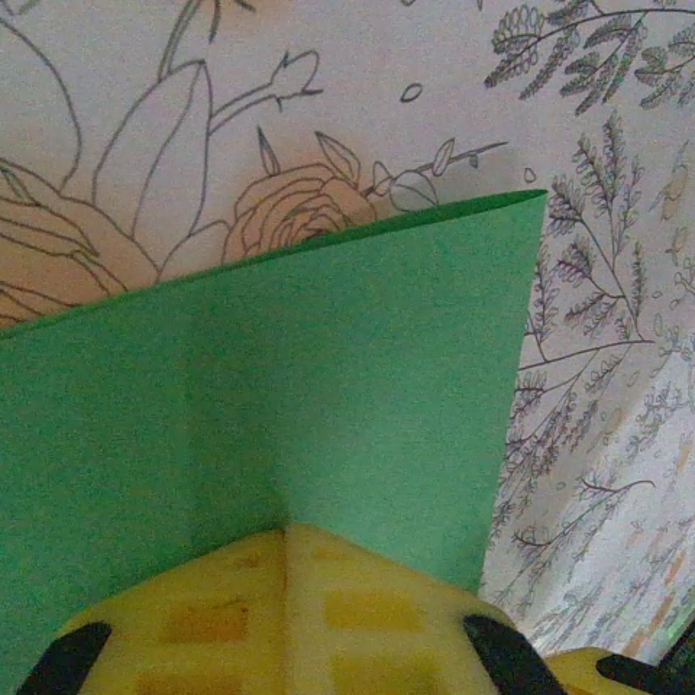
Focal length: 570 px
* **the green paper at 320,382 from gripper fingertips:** 3.1 cm
